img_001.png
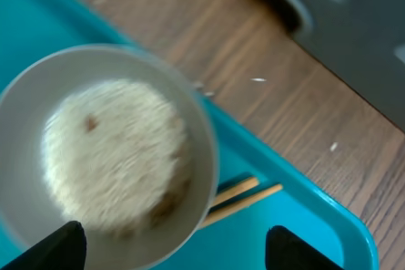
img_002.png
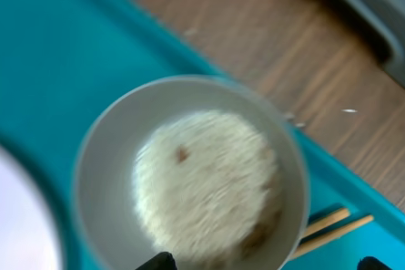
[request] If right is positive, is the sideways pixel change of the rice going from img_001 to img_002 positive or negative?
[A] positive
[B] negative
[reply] [A]
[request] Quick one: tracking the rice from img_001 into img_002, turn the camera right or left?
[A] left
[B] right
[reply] [B]
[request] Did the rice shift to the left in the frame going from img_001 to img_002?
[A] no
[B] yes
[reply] [A]
